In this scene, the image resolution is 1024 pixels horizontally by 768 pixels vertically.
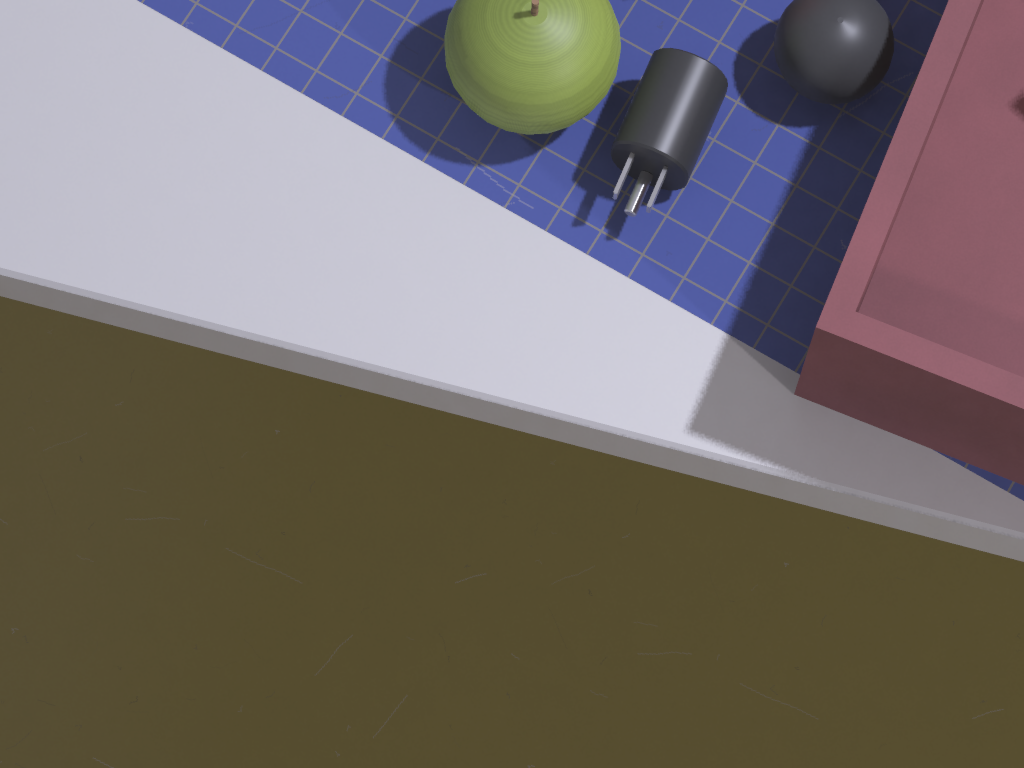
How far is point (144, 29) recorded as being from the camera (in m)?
1.265

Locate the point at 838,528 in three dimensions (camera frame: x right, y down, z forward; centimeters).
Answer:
(17.5, 7.8, 187.3)

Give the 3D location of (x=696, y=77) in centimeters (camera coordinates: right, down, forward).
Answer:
(6.5, -10.8, 122.6)

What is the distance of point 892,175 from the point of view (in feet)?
3.848

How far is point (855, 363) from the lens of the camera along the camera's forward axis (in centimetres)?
117.3

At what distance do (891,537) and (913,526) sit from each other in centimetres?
64.1

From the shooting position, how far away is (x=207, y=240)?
4.072ft

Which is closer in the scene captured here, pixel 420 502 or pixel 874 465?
pixel 874 465

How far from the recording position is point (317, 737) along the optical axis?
1833mm

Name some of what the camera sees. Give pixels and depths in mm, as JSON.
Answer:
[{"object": "charger", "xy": [667, 124], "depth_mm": 1220}]

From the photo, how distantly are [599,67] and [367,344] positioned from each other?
0.127 meters

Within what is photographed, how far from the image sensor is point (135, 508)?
1869 mm

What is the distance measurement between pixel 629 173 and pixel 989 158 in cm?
13.0

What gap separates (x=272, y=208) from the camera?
4.085 ft

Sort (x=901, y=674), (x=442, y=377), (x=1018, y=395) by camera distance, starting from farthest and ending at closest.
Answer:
(x=901, y=674) > (x=442, y=377) > (x=1018, y=395)

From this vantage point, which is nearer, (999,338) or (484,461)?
(999,338)

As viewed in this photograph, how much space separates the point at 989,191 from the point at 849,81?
0.220ft

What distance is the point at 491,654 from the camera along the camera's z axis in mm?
1849
